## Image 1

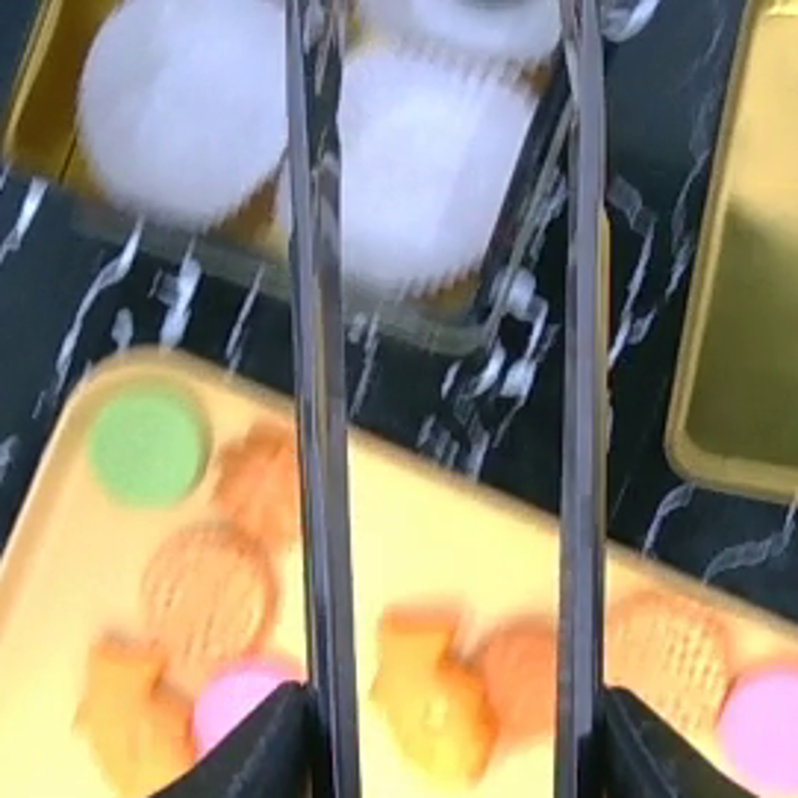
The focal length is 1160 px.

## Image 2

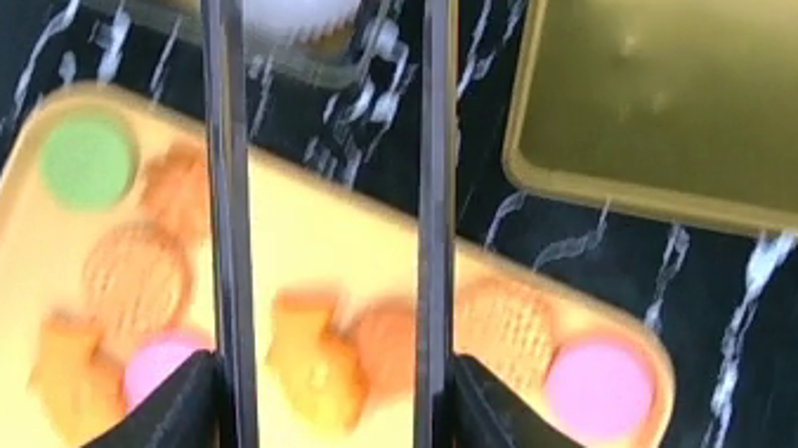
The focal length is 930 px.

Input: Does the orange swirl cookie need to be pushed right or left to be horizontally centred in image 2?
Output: Right
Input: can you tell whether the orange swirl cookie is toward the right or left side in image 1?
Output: Left
